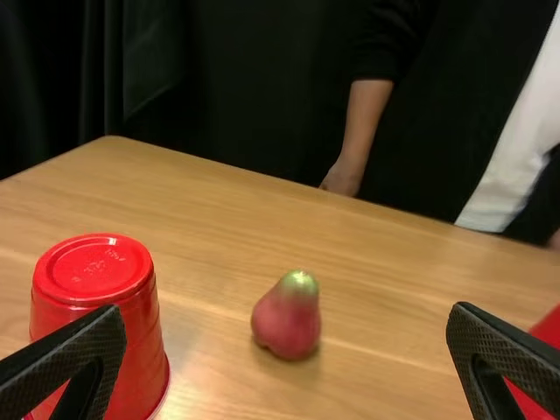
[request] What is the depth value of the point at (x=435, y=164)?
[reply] 63.9cm
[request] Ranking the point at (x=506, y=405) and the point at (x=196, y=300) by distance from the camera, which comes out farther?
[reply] the point at (x=196, y=300)
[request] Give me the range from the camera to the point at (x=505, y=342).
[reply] 6.5cm
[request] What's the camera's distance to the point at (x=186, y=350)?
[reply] 28.8cm
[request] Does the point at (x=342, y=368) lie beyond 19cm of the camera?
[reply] yes
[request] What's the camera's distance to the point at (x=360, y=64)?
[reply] 62.0cm
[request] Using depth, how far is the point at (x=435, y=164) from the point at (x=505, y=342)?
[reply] 63.3cm
